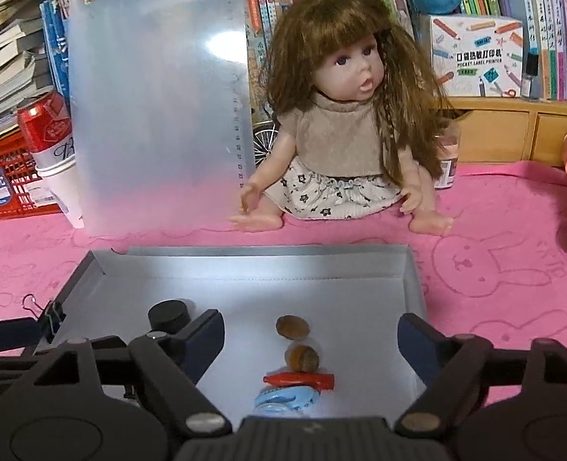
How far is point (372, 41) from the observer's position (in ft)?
0.931

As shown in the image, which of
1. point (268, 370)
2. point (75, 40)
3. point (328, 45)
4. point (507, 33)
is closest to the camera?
point (268, 370)

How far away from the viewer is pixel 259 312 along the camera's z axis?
281 millimetres

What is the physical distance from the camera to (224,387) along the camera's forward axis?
0.232m

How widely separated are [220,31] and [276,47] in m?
0.100

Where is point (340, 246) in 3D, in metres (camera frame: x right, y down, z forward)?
(0.045, 0.012, 0.287)

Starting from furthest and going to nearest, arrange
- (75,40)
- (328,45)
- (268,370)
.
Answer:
(75,40)
(328,45)
(268,370)

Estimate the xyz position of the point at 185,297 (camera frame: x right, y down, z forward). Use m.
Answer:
(-0.084, 0.056, 0.303)

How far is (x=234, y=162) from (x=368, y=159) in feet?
0.457

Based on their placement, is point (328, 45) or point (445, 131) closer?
point (328, 45)

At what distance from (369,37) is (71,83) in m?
0.344

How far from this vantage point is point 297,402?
8.15 inches

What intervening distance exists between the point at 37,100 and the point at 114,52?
10.5cm

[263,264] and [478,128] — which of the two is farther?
[478,128]

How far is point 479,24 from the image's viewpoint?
0.320 m

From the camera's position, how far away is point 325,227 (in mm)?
360

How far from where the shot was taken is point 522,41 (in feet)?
1.039

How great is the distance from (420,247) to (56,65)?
1.609ft

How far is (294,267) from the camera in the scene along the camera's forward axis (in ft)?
0.981

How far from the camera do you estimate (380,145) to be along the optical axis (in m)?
0.335

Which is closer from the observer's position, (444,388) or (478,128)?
(444,388)

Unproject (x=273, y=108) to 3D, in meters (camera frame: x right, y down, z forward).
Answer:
(-0.011, -0.123, 0.359)

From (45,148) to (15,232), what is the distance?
20.0 cm
